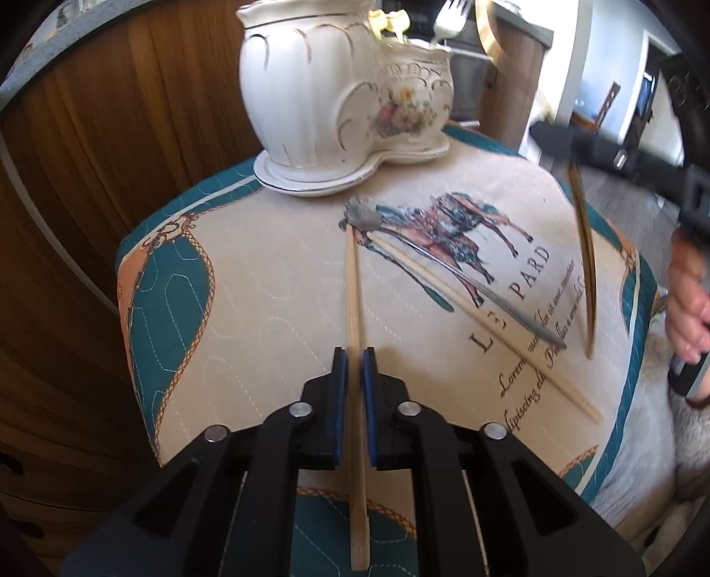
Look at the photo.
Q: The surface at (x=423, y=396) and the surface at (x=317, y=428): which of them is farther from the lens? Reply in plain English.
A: Probably the surface at (x=423, y=396).
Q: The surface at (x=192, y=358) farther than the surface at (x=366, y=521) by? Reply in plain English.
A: Just about 4.1 centimeters.
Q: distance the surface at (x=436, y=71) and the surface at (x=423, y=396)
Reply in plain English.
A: roughly 21.6 centimeters
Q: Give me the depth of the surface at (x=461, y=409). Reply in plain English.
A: That's 11.4 centimeters.
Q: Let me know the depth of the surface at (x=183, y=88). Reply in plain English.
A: Close to 25.6 centimeters.
